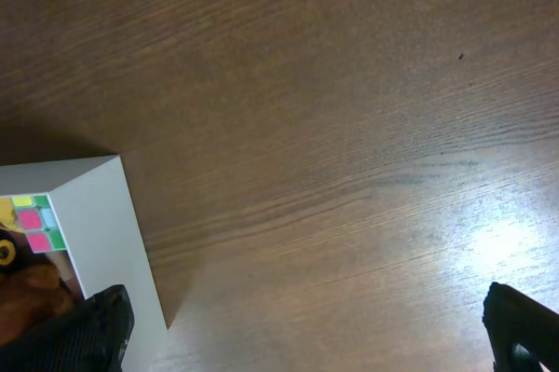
- how much do we shift the wrist sideways to center the fingers on the brown plush toy at (14, 301)
A rough figure will do.
- Left: 24 centimeters
- How far ahead of the fingertips is the brown plush toy at (14, 301), measured along the gripper's pointing direction? A rough figure will do.
- 15 centimeters
